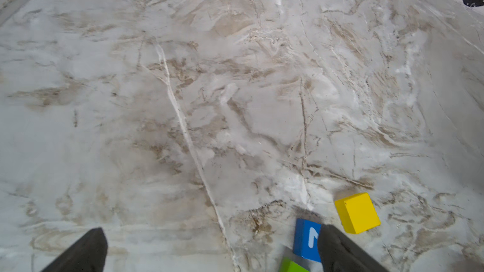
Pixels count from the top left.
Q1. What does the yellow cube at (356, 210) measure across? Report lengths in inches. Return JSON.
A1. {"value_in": 1.4}

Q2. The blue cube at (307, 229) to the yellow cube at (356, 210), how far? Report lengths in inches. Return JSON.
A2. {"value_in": 2.2}

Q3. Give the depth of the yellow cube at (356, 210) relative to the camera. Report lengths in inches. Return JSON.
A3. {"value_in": 8.4}

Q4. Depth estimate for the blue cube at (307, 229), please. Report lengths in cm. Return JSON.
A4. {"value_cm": 20.0}

